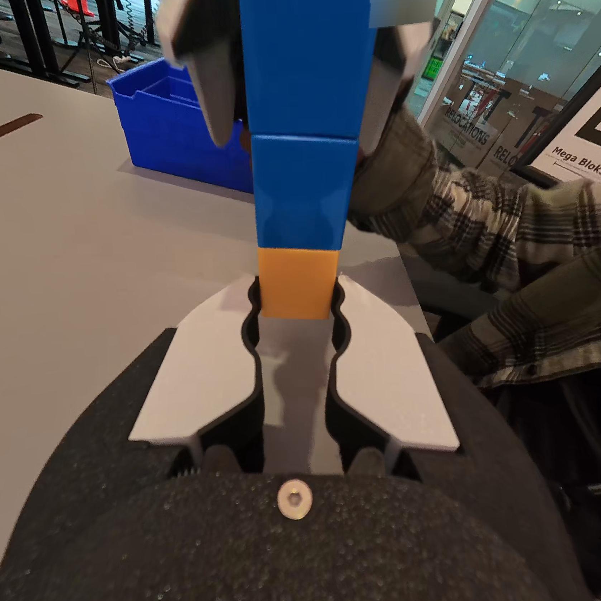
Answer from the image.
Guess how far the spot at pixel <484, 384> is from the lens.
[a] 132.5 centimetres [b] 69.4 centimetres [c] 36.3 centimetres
c
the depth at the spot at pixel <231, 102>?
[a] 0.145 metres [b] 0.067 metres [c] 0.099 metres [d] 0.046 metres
a
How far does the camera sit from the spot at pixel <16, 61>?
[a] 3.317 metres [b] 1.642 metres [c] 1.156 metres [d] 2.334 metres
d
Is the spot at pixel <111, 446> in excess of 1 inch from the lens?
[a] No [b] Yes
b
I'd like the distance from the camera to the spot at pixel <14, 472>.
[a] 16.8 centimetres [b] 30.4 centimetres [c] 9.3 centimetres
a
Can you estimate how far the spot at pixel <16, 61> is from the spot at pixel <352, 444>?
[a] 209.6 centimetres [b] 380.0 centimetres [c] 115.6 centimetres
b
